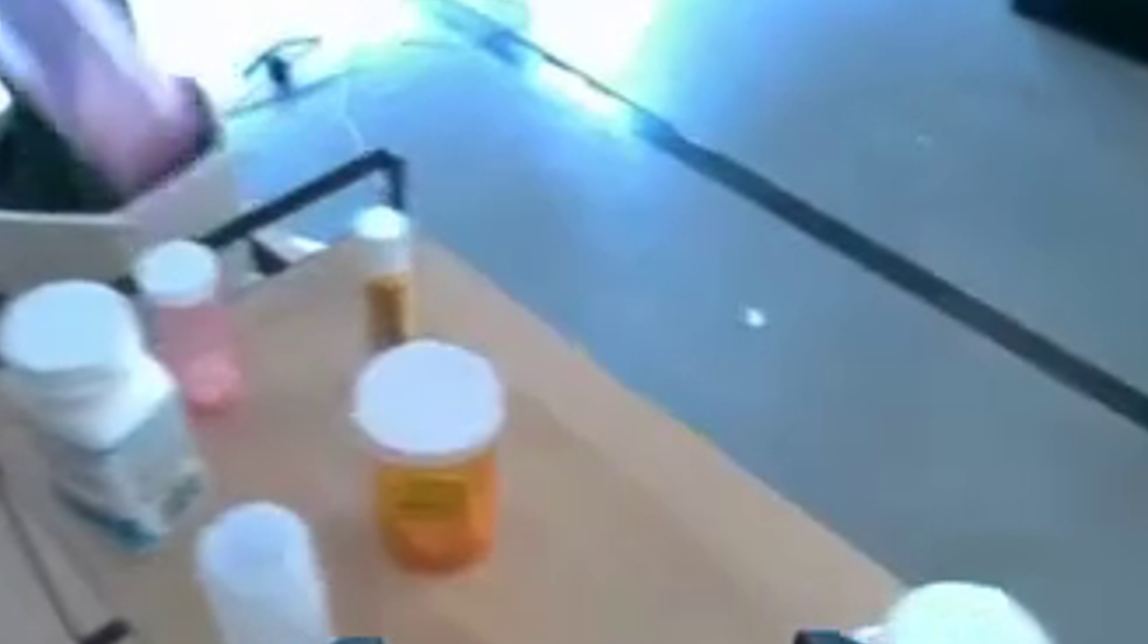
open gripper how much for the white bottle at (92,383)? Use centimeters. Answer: about 4.2 cm
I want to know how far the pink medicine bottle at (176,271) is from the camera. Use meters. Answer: about 0.381 m
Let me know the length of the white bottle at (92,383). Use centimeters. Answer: about 8.7 cm
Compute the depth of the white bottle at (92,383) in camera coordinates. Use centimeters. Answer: about 32.8 cm
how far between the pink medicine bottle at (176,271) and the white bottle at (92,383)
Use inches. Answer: about 2.7 in
